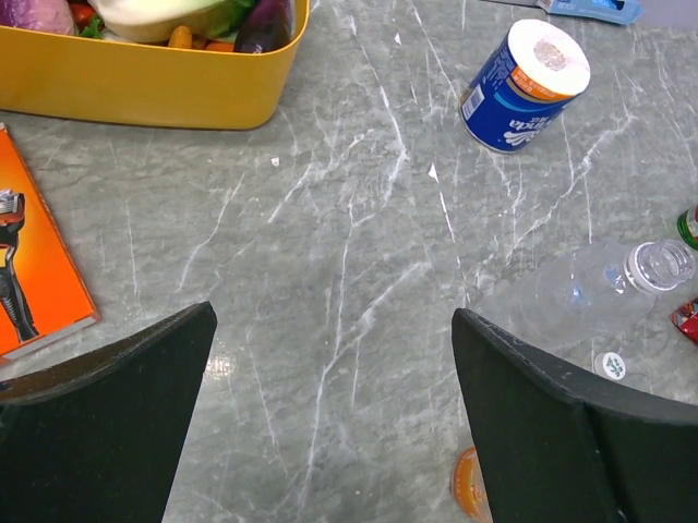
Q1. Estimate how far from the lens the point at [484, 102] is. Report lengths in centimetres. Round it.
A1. Its depth is about 48 cm.

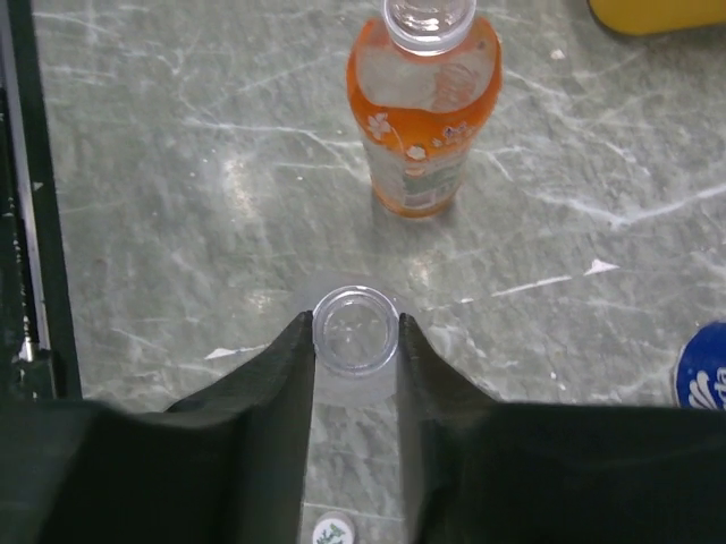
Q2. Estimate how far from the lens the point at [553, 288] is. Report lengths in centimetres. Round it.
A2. Its depth is about 34 cm.

